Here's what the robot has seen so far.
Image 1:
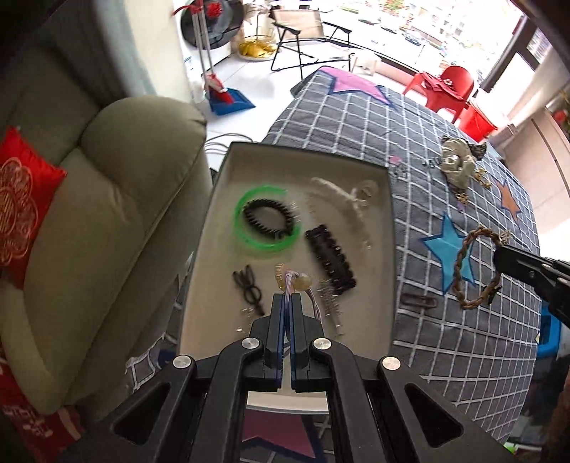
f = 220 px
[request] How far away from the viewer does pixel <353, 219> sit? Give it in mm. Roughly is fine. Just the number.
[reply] 256
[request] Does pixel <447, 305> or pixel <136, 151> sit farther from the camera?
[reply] pixel <136, 151>
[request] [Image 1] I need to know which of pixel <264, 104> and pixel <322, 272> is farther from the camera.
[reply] pixel <264, 104>
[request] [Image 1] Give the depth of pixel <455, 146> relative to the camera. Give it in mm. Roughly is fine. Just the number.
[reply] 299
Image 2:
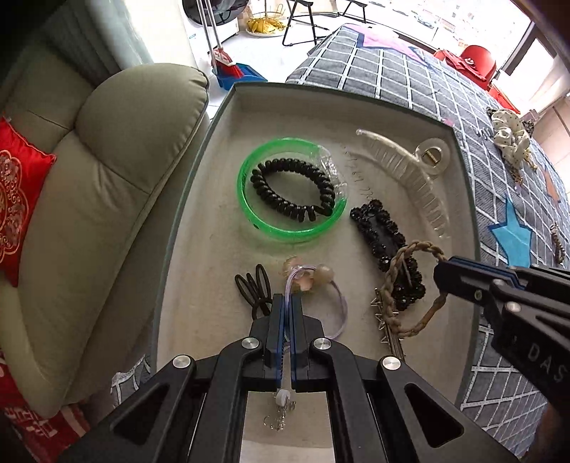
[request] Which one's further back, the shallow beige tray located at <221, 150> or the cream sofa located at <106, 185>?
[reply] cream sofa
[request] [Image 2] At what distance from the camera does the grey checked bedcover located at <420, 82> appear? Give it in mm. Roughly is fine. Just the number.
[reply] 218
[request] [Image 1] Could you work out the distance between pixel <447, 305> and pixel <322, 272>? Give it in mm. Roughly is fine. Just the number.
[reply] 195
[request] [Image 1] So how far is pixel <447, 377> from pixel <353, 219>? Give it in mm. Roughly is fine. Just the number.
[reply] 272
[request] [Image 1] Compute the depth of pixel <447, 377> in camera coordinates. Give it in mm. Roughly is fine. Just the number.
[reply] 207
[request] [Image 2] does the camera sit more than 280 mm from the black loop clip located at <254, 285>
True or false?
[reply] false
